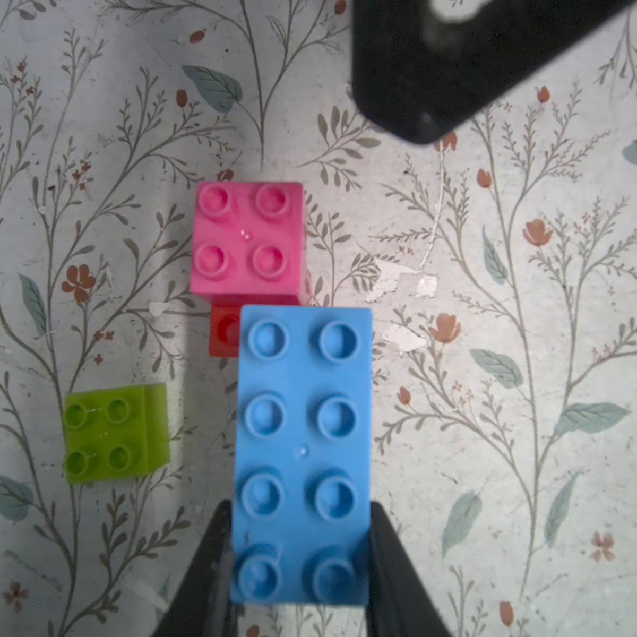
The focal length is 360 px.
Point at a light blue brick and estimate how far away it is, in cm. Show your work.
Pixel: (301, 500)
Opposite edges: (236, 453), (370, 457)
Apparent span = √((370 - 236)² + (457 - 453)²) = 134 px
Physical span ≈ 3.0 cm
Distance from the camera = focal length · physical span / apparent span = 360 · 3.0 / 134 = 8.1 cm
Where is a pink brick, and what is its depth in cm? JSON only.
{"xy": [248, 266], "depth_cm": 10.1}
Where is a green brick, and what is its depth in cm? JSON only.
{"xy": [113, 421], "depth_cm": 13.2}
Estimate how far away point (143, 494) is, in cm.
15.1
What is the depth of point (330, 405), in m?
0.081
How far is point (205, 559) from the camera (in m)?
0.072
